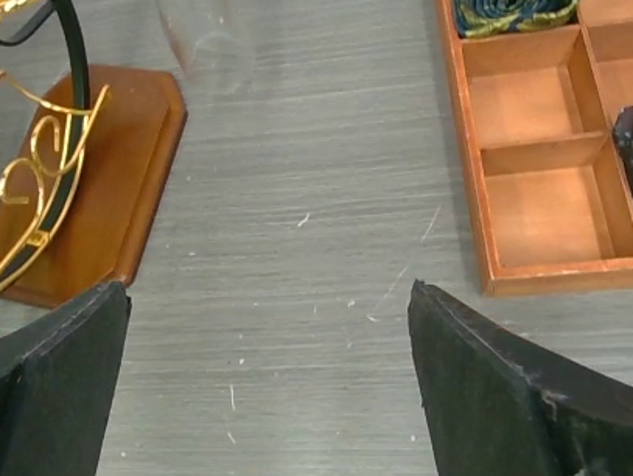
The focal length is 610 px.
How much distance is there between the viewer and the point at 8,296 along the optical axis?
46.4 cm

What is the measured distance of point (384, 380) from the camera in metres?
0.410

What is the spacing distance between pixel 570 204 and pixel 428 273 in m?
0.107

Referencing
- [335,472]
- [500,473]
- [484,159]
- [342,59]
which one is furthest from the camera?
[342,59]

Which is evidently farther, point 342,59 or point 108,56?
point 108,56

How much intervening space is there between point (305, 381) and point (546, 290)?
169 millimetres

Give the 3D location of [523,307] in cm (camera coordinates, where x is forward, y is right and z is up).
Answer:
(41.4, 13.6, -4.6)

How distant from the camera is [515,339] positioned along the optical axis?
0.106 m

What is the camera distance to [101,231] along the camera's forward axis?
0.459 m

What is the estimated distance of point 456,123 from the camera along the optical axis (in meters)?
0.459

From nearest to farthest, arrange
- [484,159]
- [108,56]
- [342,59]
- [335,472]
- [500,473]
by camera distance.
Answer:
[500,473], [335,472], [484,159], [342,59], [108,56]

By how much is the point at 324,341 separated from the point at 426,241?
0.101m

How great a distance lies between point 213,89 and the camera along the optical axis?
50.9cm

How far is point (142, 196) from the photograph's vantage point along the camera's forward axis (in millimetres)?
467

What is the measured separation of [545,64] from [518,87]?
2.5 cm

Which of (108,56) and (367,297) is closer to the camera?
(367,297)

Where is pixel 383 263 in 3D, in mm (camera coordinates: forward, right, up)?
(437, 47, -18)

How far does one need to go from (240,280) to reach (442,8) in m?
0.248

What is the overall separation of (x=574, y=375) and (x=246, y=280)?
1.204ft

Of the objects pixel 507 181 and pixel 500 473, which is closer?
pixel 500 473

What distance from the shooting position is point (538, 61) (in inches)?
17.94

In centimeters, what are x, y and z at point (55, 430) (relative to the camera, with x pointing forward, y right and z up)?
(10.1, -4.4, -3.3)

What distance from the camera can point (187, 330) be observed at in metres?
0.440
